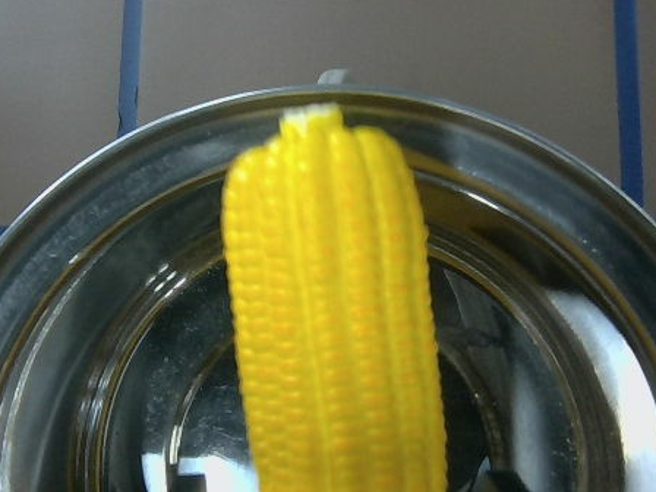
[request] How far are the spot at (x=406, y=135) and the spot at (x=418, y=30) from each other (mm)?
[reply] I get 147 mm.
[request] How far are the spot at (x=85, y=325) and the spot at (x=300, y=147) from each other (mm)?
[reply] I get 110 mm.
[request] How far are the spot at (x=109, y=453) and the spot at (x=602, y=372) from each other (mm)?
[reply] I get 181 mm.
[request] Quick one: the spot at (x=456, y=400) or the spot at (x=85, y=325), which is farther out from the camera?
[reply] the spot at (x=456, y=400)
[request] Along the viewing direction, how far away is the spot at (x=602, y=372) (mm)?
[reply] Close to 226 mm.
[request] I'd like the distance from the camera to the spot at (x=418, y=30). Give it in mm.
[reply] It's roughly 339 mm from the lens.
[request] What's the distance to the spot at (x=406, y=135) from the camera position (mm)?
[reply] Approximately 213 mm.
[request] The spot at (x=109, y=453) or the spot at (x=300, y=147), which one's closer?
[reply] The spot at (x=300, y=147) is the nearer one.
